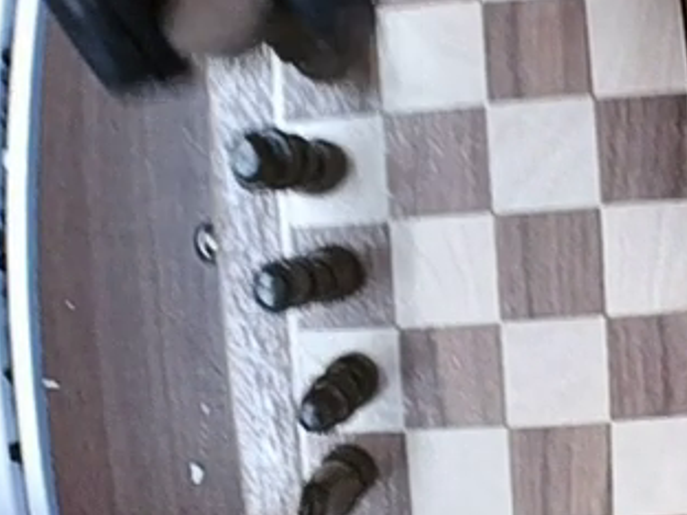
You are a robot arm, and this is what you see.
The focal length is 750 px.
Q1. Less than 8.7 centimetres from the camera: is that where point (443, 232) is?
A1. No

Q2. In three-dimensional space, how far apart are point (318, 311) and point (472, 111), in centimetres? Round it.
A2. About 7 centimetres

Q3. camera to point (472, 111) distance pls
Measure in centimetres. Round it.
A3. About 20 centimetres

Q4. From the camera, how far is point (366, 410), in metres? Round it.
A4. About 0.22 metres

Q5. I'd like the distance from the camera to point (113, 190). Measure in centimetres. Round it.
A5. About 26 centimetres

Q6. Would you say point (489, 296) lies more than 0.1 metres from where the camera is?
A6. Yes

